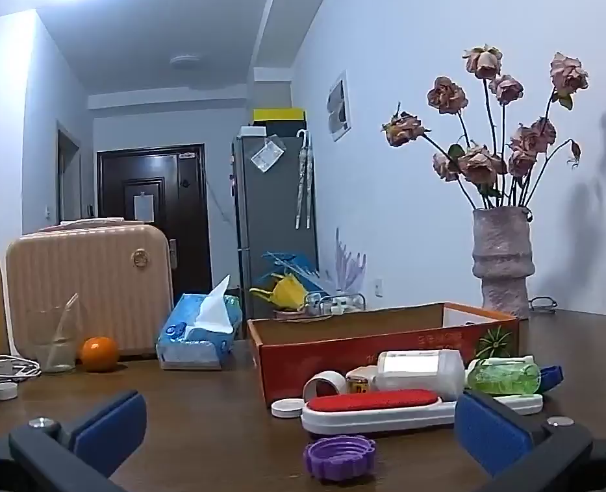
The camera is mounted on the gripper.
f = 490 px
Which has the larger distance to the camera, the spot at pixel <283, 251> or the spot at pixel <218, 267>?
The spot at pixel <218, 267>
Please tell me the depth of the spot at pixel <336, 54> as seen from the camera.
2.78 metres
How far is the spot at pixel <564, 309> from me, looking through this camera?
1.05 metres
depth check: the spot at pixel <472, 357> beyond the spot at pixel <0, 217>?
Nope
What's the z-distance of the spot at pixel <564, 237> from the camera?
1.04 metres
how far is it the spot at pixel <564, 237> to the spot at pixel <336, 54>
2.11 metres
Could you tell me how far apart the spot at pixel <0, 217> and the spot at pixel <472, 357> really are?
2.97 metres
